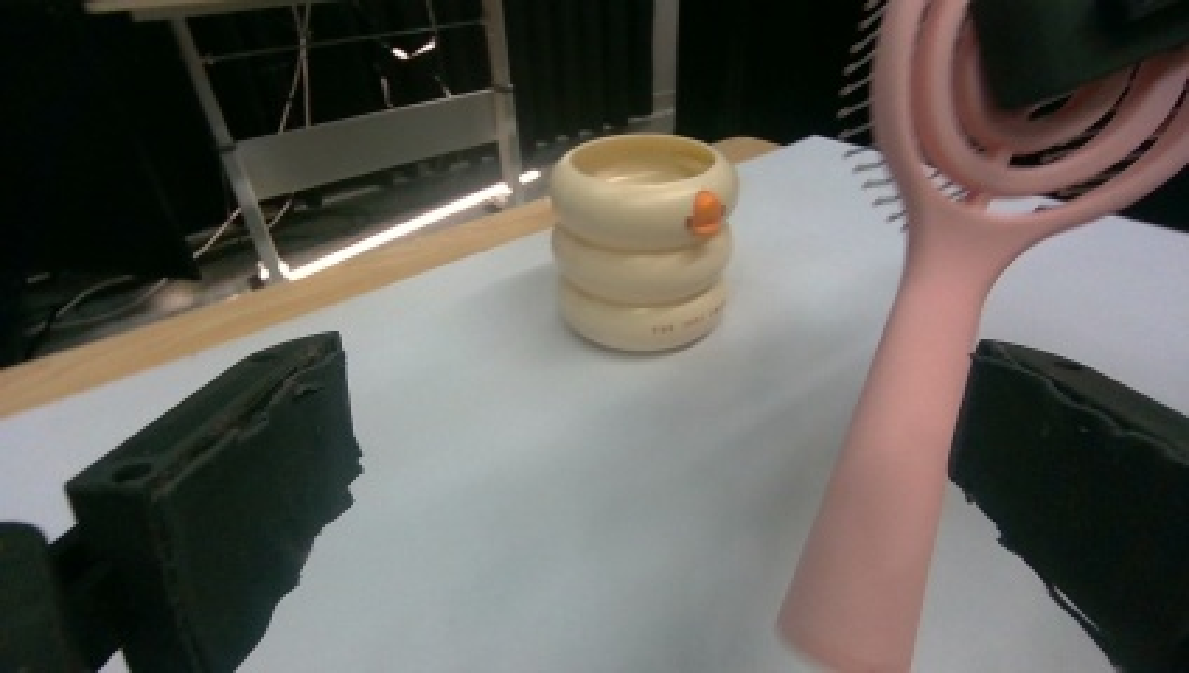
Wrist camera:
**Question:** Quick check: width of the cream holder at (x=640, y=189)? [mm]
**Answer:** about 95 mm

**Question:** Tell me which of the pink plastic slotted hairbrush at (x=952, y=141) and the cream holder at (x=640, y=189) sits nearer to the lens.
**Answer:** the pink plastic slotted hairbrush

**Question:** how far between the cream holder at (x=640, y=189) and the pink plastic slotted hairbrush at (x=952, y=141)
[mm]
**Answer:** about 173 mm

